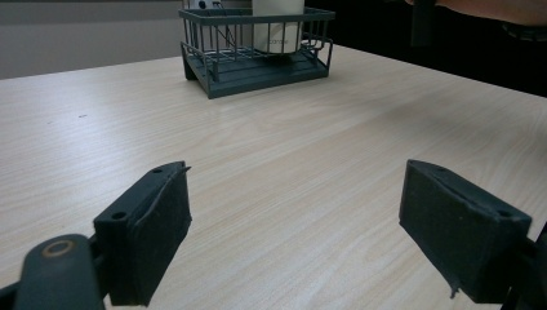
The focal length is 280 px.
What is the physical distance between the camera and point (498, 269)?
64 millimetres

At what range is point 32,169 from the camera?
0.24 metres

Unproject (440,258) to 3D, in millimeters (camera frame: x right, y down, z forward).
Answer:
(47, 29, 78)

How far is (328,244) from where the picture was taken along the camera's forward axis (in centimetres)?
19.1

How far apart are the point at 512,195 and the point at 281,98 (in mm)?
285

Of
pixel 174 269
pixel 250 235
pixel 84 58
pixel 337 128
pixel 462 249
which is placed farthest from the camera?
pixel 84 58

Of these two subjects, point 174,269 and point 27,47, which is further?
point 27,47

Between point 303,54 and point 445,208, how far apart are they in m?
0.49

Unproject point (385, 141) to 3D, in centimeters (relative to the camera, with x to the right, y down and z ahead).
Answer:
(12.7, -1.6, 32.0)

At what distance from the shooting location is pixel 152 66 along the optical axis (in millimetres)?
515

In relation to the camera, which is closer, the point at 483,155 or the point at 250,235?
the point at 250,235

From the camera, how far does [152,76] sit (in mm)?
468

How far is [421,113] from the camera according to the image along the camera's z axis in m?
0.40

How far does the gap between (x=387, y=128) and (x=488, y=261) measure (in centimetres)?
30.4

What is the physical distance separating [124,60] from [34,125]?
4.830 ft

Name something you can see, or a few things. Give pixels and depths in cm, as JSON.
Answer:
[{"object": "basket", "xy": [258, 48], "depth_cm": 46.5}]

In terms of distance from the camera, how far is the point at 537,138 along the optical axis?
1.128 feet

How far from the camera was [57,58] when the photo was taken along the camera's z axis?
136.6cm
